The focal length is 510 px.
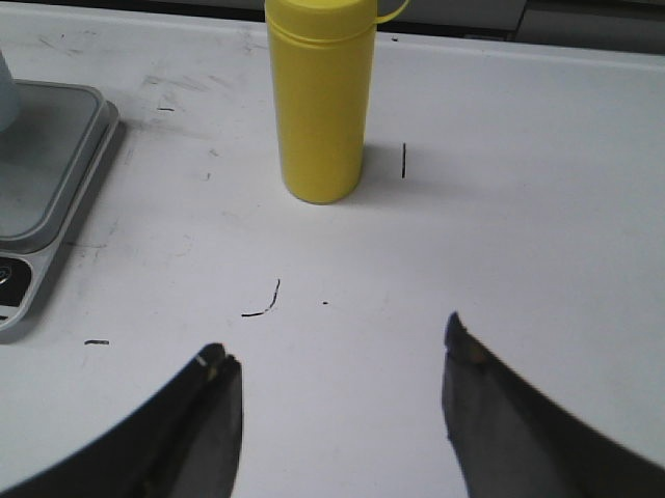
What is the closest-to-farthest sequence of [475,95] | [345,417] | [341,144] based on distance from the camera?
[345,417] → [341,144] → [475,95]

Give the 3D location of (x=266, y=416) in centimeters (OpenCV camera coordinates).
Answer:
(-3.7, 10.8, 30.7)

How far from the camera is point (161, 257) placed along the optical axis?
14.34 inches

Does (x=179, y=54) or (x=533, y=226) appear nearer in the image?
(x=533, y=226)

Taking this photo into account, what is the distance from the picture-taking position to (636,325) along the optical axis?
344 mm

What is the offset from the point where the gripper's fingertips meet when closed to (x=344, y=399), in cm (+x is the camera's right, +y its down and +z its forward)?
(0.6, 6.8, 19.6)

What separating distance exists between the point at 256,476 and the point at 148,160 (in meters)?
0.26

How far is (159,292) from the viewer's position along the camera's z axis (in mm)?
349

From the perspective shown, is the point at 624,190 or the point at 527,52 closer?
the point at 624,190

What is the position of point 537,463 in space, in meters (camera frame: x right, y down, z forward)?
(0.027, 0.029, 0.067)

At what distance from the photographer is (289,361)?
1.067 feet

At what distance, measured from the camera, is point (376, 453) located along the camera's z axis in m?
0.30

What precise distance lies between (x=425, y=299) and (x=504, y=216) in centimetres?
9.8

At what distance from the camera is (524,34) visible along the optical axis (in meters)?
0.51

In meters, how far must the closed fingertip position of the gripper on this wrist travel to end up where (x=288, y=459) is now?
0.20

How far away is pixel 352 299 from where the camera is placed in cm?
35.1

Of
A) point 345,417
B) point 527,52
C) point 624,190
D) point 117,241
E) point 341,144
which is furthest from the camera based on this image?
point 527,52

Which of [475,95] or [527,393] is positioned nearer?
[527,393]

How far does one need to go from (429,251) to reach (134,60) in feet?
1.07

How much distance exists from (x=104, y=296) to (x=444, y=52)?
1.223 feet

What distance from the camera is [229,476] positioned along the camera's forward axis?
10.4 cm

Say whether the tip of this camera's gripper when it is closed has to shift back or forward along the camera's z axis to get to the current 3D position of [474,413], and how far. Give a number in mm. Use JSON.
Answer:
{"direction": "back", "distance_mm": 24}

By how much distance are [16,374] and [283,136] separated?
22.4 cm

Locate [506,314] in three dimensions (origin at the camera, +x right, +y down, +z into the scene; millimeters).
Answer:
(119, 53, 346)

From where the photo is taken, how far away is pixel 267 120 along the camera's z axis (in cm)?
44.1

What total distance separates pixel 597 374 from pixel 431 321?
0.11 meters

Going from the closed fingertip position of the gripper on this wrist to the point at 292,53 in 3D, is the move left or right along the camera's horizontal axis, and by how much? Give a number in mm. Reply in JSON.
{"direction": "left", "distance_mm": 23}
